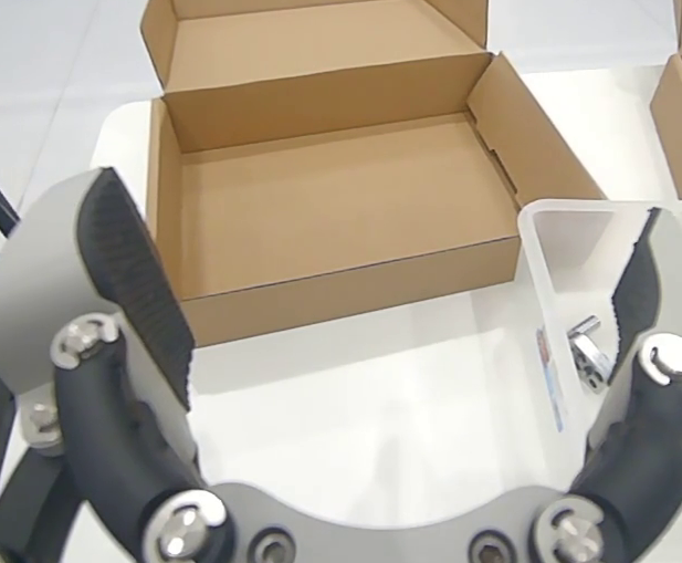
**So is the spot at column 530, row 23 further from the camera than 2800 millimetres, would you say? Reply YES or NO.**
NO

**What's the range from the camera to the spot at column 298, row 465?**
Maybe 35.4 centimetres.

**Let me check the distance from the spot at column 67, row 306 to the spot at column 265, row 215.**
Somewhere around 38.0 centimetres.

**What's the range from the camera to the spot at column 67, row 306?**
That's 8.7 centimetres.

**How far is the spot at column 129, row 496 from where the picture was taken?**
Depth: 7.4 centimetres.

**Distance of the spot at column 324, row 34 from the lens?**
55.1 centimetres from the camera.

